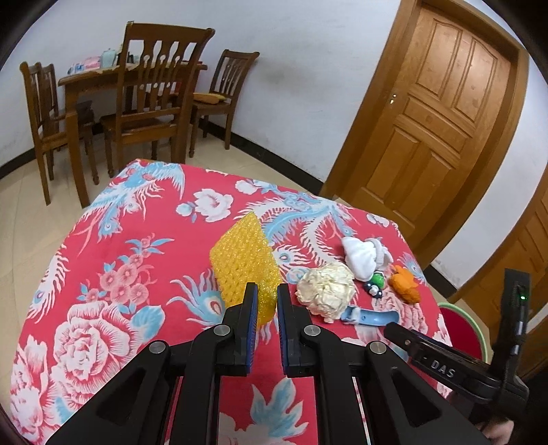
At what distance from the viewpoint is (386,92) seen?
1.01 meters

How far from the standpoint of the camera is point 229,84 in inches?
56.37

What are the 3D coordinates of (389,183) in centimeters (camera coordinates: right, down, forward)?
(89.7, -38.0, 136.1)

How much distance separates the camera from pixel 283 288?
111 mm

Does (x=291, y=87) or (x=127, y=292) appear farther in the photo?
(x=291, y=87)

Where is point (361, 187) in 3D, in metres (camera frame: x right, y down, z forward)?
(0.719, -0.364, 1.516)

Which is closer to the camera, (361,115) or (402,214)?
(361,115)

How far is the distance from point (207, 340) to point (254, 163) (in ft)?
5.71

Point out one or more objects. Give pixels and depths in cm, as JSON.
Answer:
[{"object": "yellow bubble-wrap sheet", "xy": [245, 263], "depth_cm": 14.3}, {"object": "floral tablecloth", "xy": [137, 246], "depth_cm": 20.3}]

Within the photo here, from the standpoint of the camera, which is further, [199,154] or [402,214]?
[199,154]

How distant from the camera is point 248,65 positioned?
1271mm

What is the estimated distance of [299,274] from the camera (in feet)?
0.81

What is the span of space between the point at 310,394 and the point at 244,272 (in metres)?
0.13

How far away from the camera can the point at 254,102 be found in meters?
1.52

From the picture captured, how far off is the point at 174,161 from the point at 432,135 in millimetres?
1674

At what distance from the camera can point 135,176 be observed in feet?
0.94

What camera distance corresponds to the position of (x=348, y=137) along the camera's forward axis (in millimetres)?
1214

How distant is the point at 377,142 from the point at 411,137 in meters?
0.27
